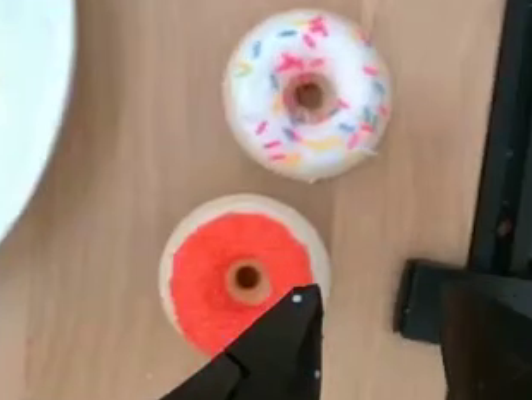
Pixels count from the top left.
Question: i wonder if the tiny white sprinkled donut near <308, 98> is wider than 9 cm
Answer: No

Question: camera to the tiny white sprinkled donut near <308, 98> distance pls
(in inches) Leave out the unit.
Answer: 6.6

